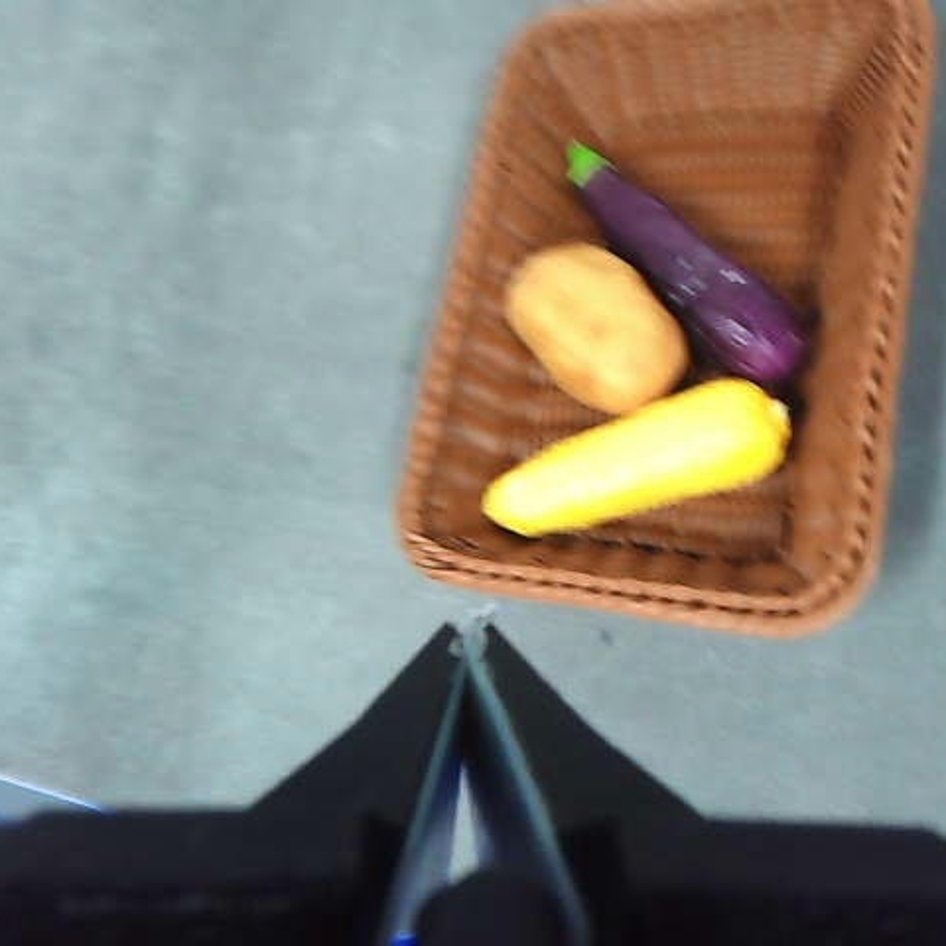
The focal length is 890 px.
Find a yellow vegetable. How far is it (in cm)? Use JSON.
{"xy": [643, 458], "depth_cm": 37.1}
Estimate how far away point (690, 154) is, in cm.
45.4
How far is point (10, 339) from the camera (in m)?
0.591
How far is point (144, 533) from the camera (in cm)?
50.7
